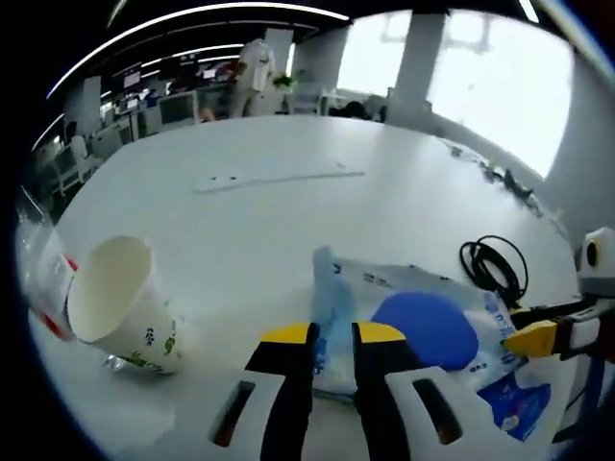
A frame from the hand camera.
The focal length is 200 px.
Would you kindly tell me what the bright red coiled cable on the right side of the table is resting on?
The coiled cable is actually black rather than bright red, and it is resting on the white table.

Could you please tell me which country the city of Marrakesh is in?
Morocco.

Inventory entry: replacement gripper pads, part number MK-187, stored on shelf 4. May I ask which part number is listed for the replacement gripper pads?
The part number listed for the replacement gripper pads is MK-187.

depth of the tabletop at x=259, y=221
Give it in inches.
Roughly 8.8 inches from the viewpoint.

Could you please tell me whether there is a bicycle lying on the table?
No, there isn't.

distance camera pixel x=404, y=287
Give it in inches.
Close to 6.6 inches.

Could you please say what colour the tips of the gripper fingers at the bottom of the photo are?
The tips of the gripper fingers are yellow.

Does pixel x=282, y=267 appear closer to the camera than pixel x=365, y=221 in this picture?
yes

